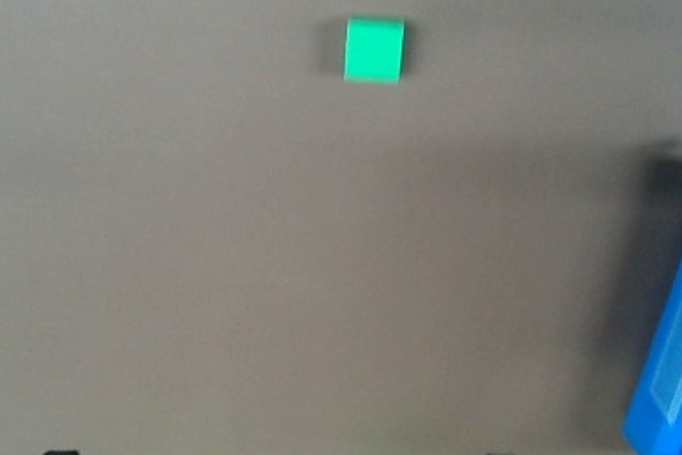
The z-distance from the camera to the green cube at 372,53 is 0.437 m.
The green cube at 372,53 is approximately 0.036 m in width.
